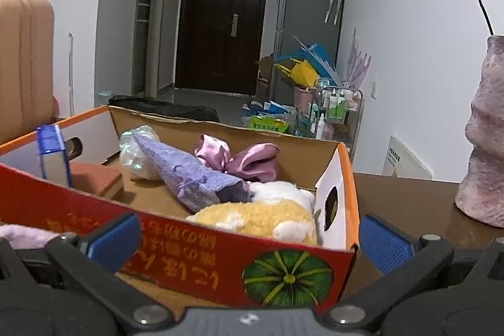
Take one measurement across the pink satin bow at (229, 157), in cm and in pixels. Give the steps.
Real span ≈ 9.6 cm
Opposite edges: (194, 153), (277, 164)
Span in the image = √((277 − 194)² + (164 − 153)²) = 84 px
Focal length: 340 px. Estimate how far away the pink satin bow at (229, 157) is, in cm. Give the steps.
Distance from the camera = focal length × real span / span in the image = 340 × 9.6 / 84 = 38.9 cm
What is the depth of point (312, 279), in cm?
20.2
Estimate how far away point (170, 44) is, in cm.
451.2
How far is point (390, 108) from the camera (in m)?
1.455
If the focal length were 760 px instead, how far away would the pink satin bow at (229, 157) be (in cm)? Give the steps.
Distance from the camera = focal length × real span / span in the image = 760 × 9.6 / 84 = 86.9 cm
